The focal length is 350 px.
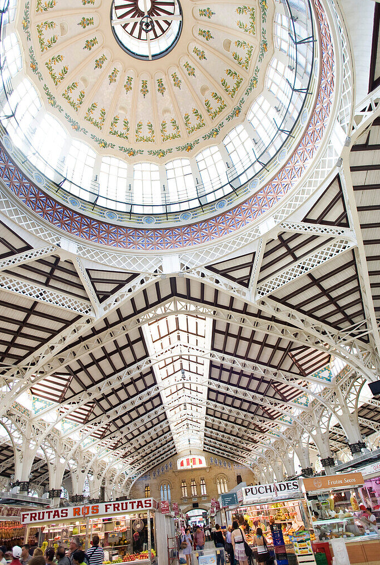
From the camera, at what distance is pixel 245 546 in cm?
1357

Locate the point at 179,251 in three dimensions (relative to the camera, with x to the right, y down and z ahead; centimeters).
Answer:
(-54, -161, 1829)

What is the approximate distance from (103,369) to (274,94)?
781 inches

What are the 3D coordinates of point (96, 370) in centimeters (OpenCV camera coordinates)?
(-648, 610, 2414)

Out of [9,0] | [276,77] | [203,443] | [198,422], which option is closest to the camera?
[9,0]

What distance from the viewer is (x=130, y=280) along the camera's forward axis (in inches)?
701

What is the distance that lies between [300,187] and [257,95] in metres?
7.68

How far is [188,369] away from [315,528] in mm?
19739

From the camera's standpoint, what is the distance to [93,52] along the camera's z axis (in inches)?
820

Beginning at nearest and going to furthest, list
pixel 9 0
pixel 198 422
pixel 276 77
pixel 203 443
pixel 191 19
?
1. pixel 9 0
2. pixel 276 77
3. pixel 191 19
4. pixel 198 422
5. pixel 203 443

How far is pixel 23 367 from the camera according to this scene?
17628 mm

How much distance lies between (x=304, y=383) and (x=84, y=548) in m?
18.1

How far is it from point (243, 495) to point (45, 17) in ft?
81.8

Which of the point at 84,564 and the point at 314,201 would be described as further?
the point at 314,201

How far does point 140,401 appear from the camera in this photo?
2967cm

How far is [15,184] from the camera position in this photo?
571 inches

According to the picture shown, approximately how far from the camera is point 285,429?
36.0 metres

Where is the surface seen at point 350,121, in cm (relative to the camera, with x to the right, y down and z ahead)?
(507, -507, 1123)

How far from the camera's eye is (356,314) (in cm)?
1921

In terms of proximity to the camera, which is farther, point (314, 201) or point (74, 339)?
point (74, 339)

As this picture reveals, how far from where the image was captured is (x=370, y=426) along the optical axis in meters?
34.0

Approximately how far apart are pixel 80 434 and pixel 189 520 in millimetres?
44754

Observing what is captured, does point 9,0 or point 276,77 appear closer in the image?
point 9,0
